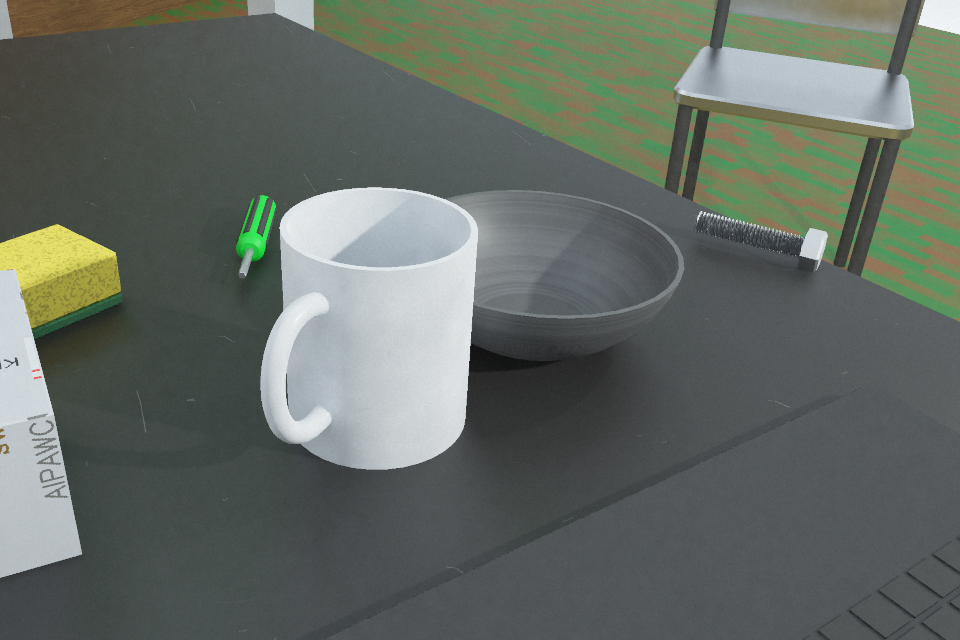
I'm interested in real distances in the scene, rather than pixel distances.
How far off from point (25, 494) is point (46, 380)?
14.1 cm

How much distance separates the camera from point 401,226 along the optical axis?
1.531ft

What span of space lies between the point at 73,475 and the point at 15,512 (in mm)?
65

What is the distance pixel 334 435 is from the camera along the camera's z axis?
43.0 cm

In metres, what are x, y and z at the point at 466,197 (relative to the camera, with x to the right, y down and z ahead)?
(-0.008, -0.076, 0.588)

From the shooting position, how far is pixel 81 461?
42.9 centimetres

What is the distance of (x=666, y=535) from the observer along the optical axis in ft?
1.290

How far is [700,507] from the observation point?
0.410 meters

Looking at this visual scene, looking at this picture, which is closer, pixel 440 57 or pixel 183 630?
pixel 183 630

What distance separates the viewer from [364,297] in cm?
39.1

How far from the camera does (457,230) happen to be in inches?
17.60

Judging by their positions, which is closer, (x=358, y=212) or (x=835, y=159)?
(x=358, y=212)

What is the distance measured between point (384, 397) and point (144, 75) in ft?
2.155

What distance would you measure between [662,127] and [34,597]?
290.3cm

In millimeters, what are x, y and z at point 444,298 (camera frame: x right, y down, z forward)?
(-15, -9, 405)

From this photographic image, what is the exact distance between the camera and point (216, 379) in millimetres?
491

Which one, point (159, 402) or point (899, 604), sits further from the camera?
point (159, 402)
